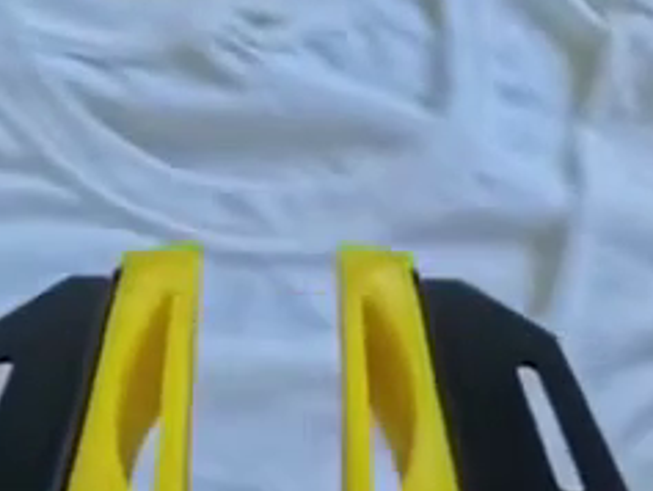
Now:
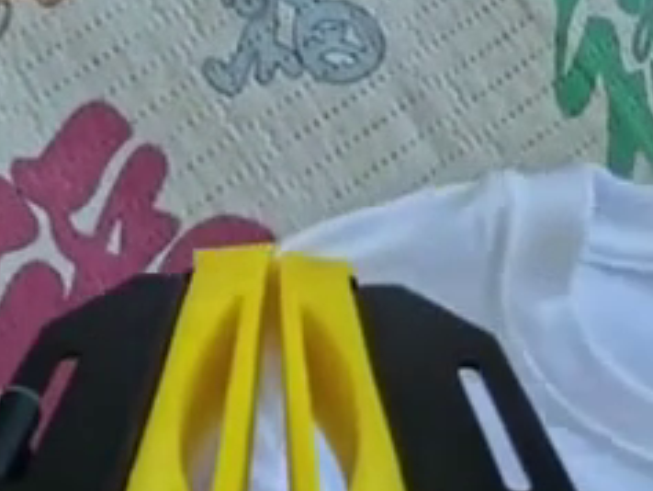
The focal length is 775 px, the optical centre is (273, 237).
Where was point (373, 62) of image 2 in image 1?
out of view
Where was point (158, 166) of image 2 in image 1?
out of view
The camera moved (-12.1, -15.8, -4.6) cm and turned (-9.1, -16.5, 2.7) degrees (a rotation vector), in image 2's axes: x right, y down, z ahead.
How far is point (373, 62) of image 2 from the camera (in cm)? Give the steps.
Same point in image 1: out of view, so can't triangulate
Depth ≈ 32.2 cm
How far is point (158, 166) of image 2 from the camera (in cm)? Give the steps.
Same point in image 1: out of view, so can't triangulate
Depth ≈ 31.1 cm
